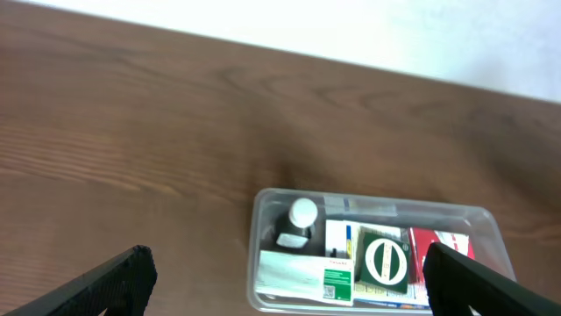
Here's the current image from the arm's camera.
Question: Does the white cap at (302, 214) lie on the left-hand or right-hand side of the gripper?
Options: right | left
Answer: right

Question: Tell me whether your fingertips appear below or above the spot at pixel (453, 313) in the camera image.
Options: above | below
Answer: above

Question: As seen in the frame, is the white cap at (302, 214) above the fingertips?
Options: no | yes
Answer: yes

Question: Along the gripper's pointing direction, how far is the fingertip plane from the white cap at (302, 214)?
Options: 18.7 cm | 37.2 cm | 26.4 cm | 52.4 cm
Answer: 18.7 cm

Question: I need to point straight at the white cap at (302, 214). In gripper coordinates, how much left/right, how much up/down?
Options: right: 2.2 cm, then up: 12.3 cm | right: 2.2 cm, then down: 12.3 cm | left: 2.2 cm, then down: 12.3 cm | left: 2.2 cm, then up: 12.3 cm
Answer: right: 2.2 cm, then down: 12.3 cm

